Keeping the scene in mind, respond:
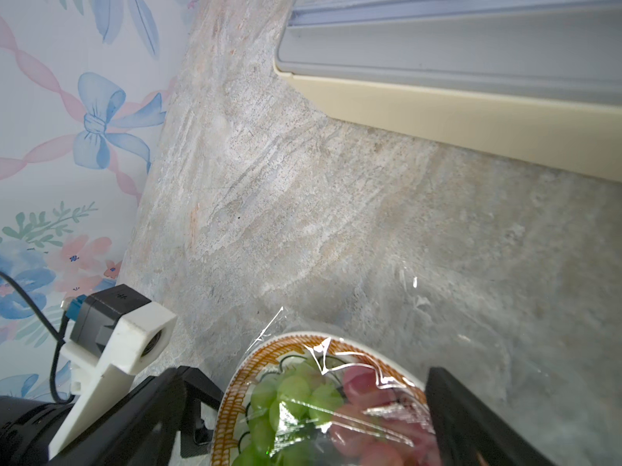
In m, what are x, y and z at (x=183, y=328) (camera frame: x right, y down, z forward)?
(-0.154, 0.107, 0.314)

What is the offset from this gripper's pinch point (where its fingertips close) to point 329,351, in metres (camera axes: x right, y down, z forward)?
(0.009, 0.007, 0.041)

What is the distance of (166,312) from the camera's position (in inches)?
6.92

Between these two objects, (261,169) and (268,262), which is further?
(261,169)

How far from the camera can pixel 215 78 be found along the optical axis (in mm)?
341

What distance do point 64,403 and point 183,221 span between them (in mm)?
206

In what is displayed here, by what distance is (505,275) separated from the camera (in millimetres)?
131

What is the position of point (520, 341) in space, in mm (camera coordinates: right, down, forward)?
(98, 48, 123)

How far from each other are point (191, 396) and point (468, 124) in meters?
0.260

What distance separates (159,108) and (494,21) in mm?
543

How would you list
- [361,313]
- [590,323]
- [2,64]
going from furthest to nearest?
[2,64] → [361,313] → [590,323]

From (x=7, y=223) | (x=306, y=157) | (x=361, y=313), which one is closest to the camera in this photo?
(x=361, y=313)

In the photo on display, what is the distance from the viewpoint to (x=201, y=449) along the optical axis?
21.3cm

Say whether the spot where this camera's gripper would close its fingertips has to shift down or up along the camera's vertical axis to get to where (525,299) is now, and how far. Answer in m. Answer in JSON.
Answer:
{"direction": "up", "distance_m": 0.021}

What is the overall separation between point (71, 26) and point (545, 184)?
0.590m

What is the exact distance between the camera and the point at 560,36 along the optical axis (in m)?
0.083

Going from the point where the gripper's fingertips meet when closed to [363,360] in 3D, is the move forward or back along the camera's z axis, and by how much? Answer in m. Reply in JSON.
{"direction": "forward", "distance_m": 0.029}

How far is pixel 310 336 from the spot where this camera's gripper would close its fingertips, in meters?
0.048

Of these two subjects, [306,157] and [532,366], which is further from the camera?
[306,157]

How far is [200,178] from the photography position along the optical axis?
0.333 m

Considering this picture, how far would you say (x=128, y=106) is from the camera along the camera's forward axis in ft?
1.490

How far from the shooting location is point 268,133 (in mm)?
259

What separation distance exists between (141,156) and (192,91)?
200 mm

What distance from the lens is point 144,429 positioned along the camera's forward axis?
73mm

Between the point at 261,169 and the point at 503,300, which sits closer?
the point at 503,300

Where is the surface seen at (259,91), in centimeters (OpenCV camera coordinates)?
(-5.5, -14.0, 27.7)

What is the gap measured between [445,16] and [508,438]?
13.1 cm
